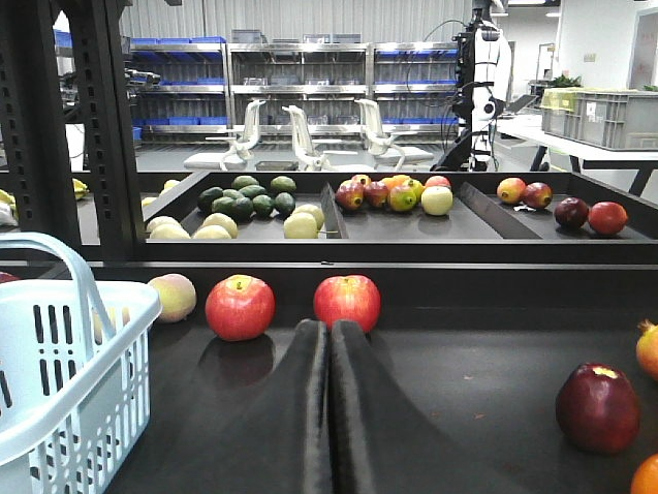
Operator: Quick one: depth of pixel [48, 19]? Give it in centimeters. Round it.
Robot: around 82cm
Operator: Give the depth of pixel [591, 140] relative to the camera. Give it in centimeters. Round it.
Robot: around 216cm
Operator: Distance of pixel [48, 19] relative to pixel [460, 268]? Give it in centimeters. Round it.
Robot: around 78cm
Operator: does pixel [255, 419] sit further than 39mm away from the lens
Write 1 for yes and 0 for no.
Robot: 1
